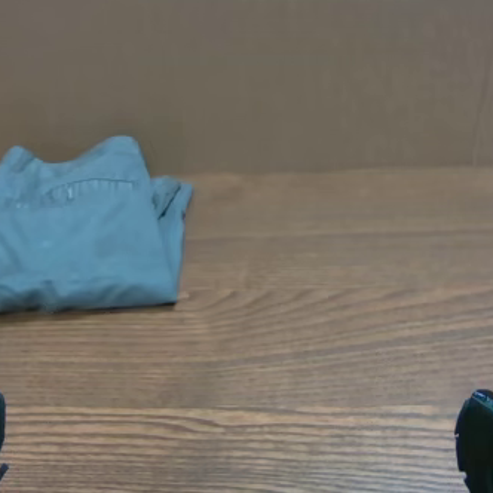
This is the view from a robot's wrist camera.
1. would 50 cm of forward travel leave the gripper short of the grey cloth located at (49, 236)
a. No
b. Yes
a. No
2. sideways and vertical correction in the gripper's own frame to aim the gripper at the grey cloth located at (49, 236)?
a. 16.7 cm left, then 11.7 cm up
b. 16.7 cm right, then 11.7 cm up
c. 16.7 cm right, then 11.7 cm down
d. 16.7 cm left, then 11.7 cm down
d. 16.7 cm left, then 11.7 cm down
